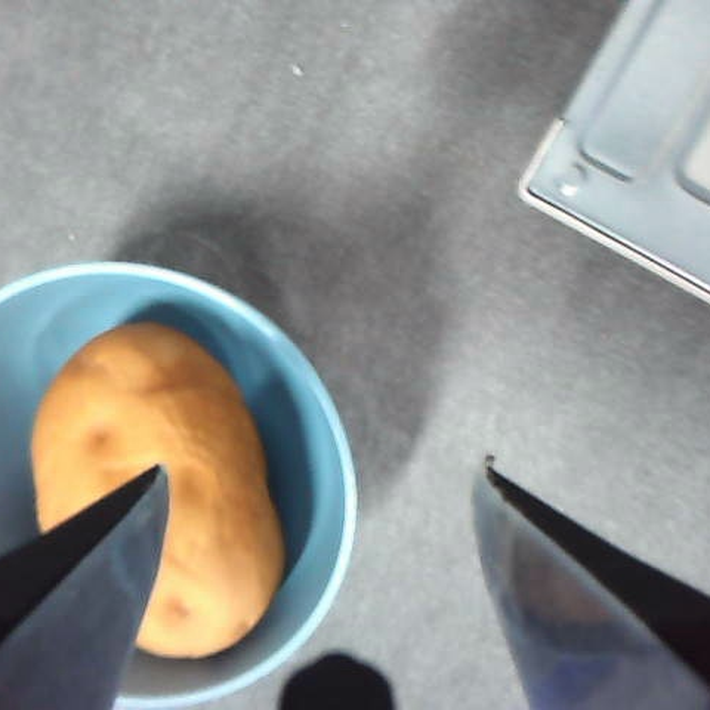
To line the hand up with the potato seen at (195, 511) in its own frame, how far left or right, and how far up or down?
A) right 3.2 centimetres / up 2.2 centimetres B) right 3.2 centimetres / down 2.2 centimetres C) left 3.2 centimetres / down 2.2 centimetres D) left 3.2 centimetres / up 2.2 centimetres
C) left 3.2 centimetres / down 2.2 centimetres
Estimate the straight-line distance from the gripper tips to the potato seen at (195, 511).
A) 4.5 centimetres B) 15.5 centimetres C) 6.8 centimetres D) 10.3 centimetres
A) 4.5 centimetres
